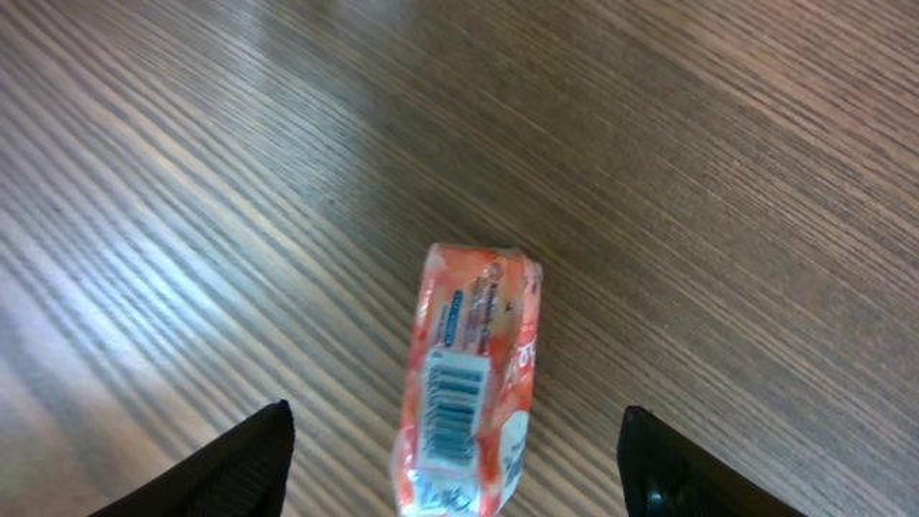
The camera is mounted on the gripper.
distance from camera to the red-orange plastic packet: 11.9 cm
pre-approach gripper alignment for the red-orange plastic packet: right 0.2 cm, down 2.1 cm
